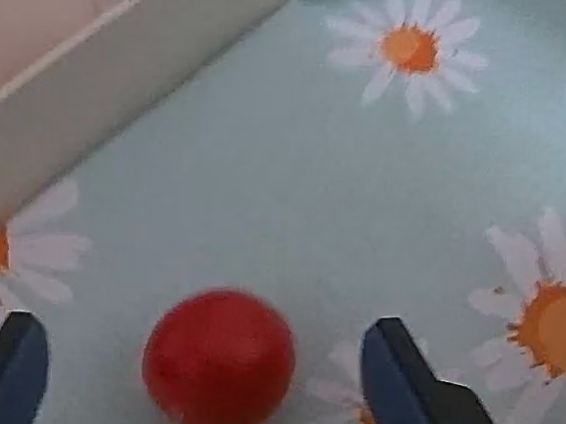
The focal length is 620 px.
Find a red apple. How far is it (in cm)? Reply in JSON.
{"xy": [218, 374], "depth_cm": 11.4}
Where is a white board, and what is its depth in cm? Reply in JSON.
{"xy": [53, 118], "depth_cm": 15.7}
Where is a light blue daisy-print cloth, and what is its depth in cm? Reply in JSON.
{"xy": [412, 178], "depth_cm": 16.3}
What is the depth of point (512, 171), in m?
0.160
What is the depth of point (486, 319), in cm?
13.8
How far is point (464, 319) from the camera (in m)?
0.139
